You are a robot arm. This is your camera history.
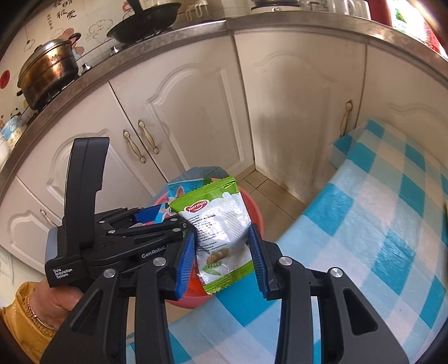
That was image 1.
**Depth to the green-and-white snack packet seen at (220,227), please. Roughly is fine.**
5 in

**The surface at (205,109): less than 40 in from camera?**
Yes

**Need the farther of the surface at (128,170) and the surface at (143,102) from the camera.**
The surface at (128,170)

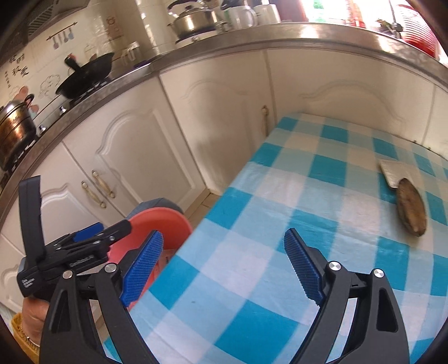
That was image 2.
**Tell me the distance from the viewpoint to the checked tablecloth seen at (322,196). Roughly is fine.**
7 in

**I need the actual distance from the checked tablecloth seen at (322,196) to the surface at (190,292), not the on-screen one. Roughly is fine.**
7 in

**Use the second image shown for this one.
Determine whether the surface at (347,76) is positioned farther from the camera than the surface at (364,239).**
Yes

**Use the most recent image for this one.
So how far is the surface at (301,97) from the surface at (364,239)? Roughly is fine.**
13 in

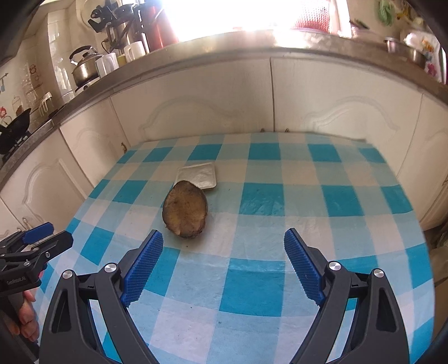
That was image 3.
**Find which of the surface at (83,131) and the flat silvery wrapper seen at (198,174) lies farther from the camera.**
The surface at (83,131)

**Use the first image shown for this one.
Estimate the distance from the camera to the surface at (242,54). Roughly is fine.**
18 in

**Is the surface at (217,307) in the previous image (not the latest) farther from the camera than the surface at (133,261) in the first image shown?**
Yes

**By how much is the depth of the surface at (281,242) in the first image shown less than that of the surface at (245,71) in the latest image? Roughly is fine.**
5 in

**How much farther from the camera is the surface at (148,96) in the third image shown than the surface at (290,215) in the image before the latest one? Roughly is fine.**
6 in

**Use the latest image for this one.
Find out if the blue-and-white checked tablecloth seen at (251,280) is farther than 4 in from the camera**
Yes

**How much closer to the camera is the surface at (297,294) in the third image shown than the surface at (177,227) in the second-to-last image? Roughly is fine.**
9 in

